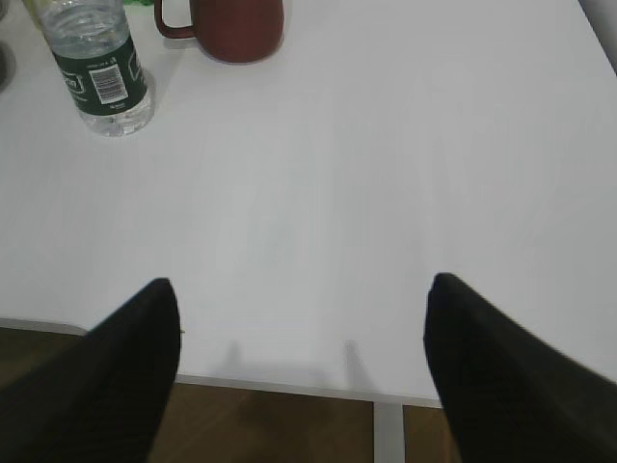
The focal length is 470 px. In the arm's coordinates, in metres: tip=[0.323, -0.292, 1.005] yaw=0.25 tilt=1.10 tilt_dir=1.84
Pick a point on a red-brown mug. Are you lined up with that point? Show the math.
Red-brown mug: at (238, 31)
Where the gripper would land if lowered straight down: (314, 441)
Offset right in the image ≈ -0.050 m
Offset up in the image ≈ 0.293 m
Image right, in the arm's axes = (cos(yaw), sin(yaw)) = (cos(0.25), sin(0.25)) = (0.969, 0.247)
Image up, in the arm's axes = (-sin(yaw), cos(yaw)) = (-0.247, 0.969)
Move = offset right · image right + offset up · image up = -0.050 · (0.969, 0.247) + 0.293 · (-0.247, 0.969) = (-0.121, 0.272) m
Target = tip + move = (0.323, -0.292) + (-0.121, 0.272) = (0.202, -0.020) m
Length of the move = √((-0.121)² + 0.272²) = 0.298 m
Lined up (within 0.02 m)? 0.298 ≥ 0.02, so no
